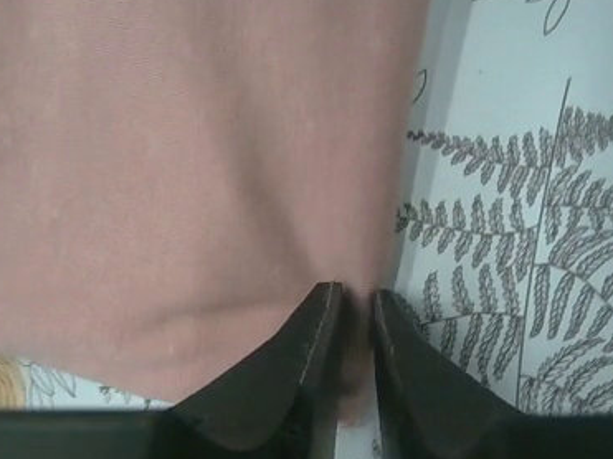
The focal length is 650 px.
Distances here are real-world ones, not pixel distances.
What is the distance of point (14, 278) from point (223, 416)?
0.391ft

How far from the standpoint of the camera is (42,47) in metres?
0.166

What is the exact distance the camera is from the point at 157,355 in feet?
0.538

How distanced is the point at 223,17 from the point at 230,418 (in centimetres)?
10.1

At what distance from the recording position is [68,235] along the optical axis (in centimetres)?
16.9

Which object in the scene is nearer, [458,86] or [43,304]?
[458,86]

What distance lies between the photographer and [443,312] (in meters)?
0.147

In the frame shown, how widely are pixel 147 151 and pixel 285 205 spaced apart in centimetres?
3.7

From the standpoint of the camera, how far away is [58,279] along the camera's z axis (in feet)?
0.558

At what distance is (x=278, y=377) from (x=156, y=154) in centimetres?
8.4

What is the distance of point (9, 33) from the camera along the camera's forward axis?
0.168 metres

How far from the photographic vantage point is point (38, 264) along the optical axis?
172mm

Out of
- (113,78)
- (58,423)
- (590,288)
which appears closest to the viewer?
(58,423)

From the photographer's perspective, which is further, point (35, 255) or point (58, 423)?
point (35, 255)

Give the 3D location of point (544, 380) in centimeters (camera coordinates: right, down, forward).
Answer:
(5.2, 3.3, 13.9)

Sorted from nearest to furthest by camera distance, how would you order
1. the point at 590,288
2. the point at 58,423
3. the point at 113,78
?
the point at 58,423 < the point at 590,288 < the point at 113,78

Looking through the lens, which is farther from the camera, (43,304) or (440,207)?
(43,304)

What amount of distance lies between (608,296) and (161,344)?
0.344ft

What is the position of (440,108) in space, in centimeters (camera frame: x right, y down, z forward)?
(3.1, -2.8, 14.5)

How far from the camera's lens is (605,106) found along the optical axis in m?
0.132

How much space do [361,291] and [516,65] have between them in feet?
0.200

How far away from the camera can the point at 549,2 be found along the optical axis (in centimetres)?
13.6

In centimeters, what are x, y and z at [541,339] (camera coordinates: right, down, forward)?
(5.2, 2.4, 13.9)
